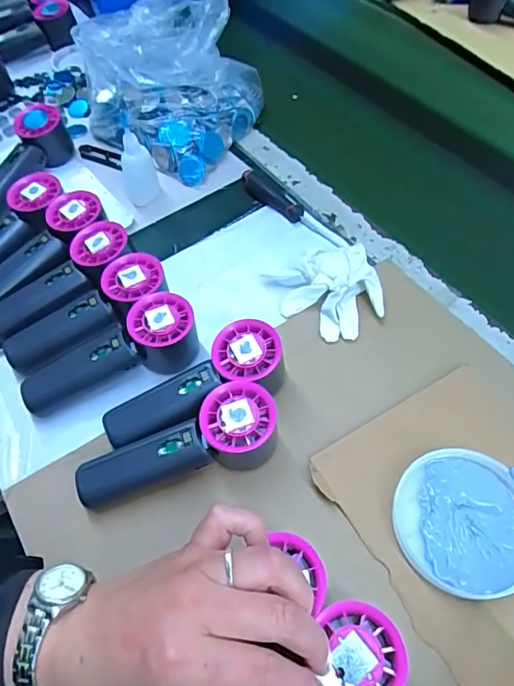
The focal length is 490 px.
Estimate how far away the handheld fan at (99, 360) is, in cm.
43.5
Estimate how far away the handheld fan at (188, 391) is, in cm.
40.7
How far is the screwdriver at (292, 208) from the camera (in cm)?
55.2
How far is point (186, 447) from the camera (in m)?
0.36
